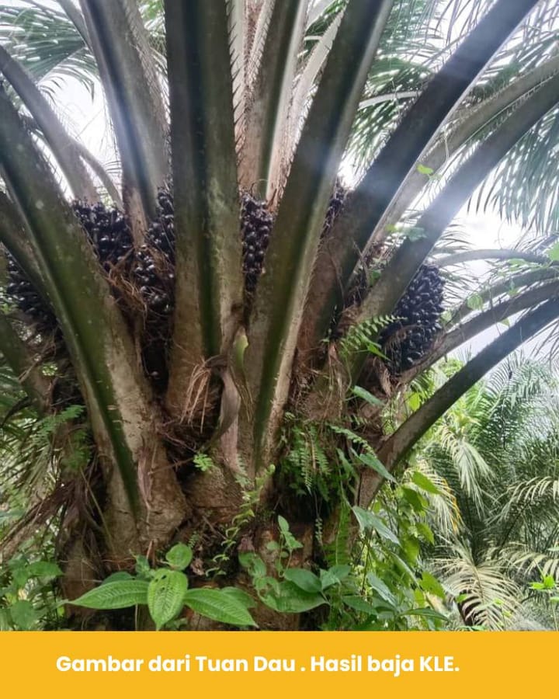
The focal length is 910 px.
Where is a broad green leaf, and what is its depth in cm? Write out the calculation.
Position in the image: (115, 595)
Endpoints: (71, 602), (147, 590)
Apparent size = sqrt((147 - 71)**2 + (602 - 590)**2) = 77 px
Actual size ~ 13.0 cm
Depth = focal length * actual size / apparent size = 910 * 13.0 / 77 = 153.6 cm
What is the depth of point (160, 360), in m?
1.959
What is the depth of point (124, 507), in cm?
182.7
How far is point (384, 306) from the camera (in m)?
2.033
